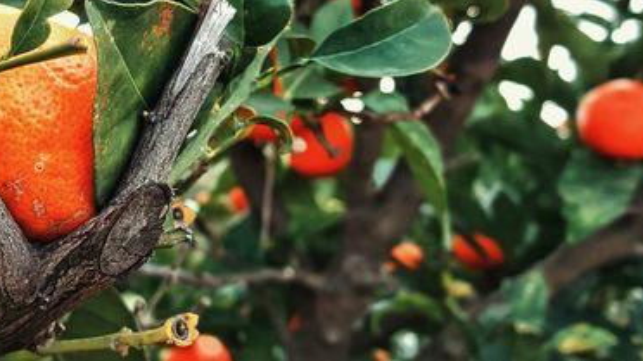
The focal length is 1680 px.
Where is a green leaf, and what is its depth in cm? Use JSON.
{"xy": [130, 75], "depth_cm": 46.3}
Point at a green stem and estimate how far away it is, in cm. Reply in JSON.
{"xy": [7, 64], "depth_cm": 41.3}
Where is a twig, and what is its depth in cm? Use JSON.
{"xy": [187, 82], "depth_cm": 45.8}
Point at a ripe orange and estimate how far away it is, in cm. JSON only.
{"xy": [624, 120], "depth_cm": 109.1}
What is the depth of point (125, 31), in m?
0.460
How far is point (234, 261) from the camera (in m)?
1.076
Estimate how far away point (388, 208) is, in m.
0.998
